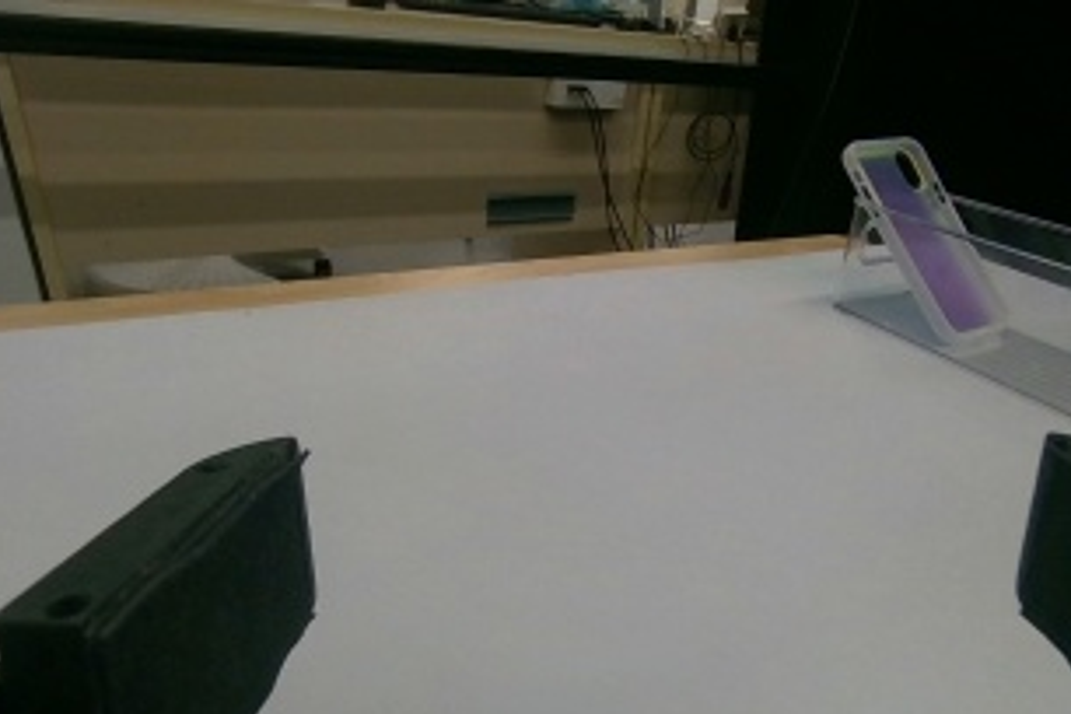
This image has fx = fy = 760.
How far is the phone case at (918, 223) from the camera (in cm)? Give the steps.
Physical size ~ 15.2 cm
Opposite edges: (876, 142), (979, 341)
Size in pixels = sqrt((979 - 876)**2 + (341 - 142)**2) = 224 px
Depth = focal length * physical size / size in pixels = 760 * 15.2 / 224 = 51.6 cm
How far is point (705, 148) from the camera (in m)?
1.785
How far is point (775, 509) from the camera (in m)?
0.296
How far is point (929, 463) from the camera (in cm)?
33.9
